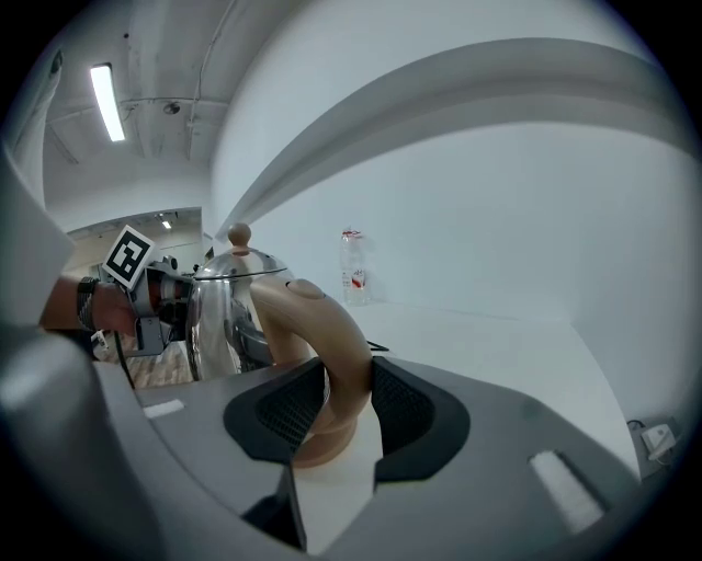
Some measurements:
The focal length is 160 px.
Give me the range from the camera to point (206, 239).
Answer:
Close to 278.2 cm.
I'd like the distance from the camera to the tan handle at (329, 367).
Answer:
Roughly 9.6 cm.
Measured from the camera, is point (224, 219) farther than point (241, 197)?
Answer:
Yes
